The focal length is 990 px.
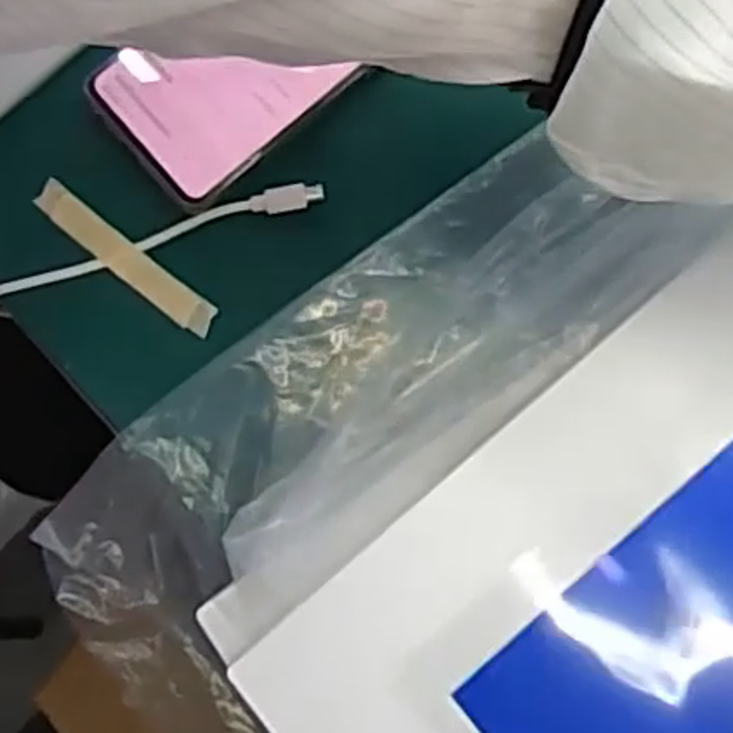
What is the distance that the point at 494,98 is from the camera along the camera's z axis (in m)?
0.376

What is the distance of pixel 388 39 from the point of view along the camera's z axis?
24.0 centimetres

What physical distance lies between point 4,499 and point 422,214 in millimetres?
372

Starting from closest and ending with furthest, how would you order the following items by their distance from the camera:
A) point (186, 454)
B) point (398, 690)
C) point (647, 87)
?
point (647, 87), point (398, 690), point (186, 454)

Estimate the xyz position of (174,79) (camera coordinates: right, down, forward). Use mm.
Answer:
(-74, -111, 373)

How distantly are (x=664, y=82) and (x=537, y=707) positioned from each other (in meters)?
0.192

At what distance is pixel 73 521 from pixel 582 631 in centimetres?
17.8

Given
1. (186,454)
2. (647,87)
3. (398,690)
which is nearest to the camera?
(647,87)

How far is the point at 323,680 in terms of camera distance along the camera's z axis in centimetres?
31.9

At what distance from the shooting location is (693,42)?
0.744 feet

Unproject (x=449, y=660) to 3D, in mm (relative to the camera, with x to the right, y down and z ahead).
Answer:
(25, 90, 321)

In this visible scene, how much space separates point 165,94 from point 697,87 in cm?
21.4

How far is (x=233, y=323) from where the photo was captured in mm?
372

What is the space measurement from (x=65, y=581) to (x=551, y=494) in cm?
17.4

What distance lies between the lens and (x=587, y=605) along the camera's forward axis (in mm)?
327

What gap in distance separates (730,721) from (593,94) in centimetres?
19.5

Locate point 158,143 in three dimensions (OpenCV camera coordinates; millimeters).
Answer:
(-79, -85, 370)

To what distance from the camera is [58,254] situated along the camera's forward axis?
1.233 ft

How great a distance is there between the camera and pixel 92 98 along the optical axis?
37.2cm

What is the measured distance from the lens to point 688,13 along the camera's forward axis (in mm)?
227

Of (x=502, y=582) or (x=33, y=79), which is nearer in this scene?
(x=502, y=582)

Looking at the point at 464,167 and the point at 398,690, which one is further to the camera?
the point at 464,167
